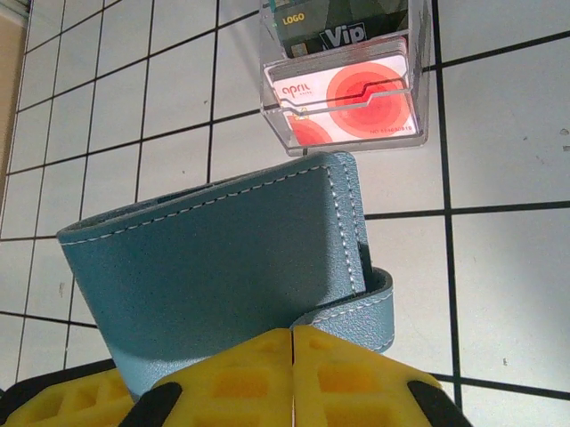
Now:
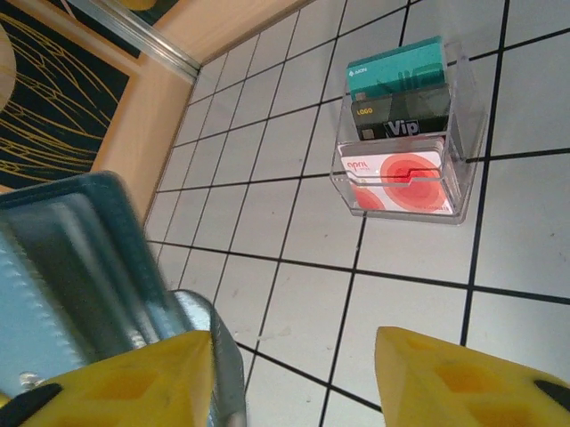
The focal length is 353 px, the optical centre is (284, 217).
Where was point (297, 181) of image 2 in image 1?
[208, 128]
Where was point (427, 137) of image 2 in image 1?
[384, 39]
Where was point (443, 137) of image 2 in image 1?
[405, 37]
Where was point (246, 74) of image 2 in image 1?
[102, 3]
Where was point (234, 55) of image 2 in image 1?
out of view
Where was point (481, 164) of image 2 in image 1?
[433, 73]
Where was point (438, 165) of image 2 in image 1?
[403, 74]
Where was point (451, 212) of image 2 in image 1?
[414, 131]
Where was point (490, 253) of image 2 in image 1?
[462, 171]
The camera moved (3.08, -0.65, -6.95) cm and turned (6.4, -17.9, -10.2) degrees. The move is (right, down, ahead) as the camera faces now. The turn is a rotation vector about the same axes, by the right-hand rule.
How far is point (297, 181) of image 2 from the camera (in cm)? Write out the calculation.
Same point in image 1: (208, 128)
Lens distortion: small
Without the rotation = (208, 128) rotated by (-6.4, 17.9, 10.2) degrees = (332, 168)
Parallax in x = 332 - 297 = 35 px
Pixels from centre = 332 - 284 = 48 px
Depth = (focal length * move right - pixels from centre * move ahead) / parallax = (353 * 3.08 - 48 * (-6.95)) / 35 = (1087.24 - (-333.6)) / 35 = 1420.84 / 35 = 40.6 cm
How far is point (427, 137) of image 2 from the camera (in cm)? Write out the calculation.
Same point in image 1: (384, 39)
Lens distortion: small
Without the rotation = (384, 39) rotated by (-6.4, 17.9, 10.2) degrees = (542, 94)
Parallax in x = 542 - 427 = 115 px
Pixels from centre = 542 - 284 = 258 px
Depth = (focal length * move right - pixels from centre * move ahead) / parallax = (353 * 3.08 - 258 * (-6.95)) / 115 = (1087.24 - (-1793.1)) / 115 = 2880.34 / 115 = 25.0 cm
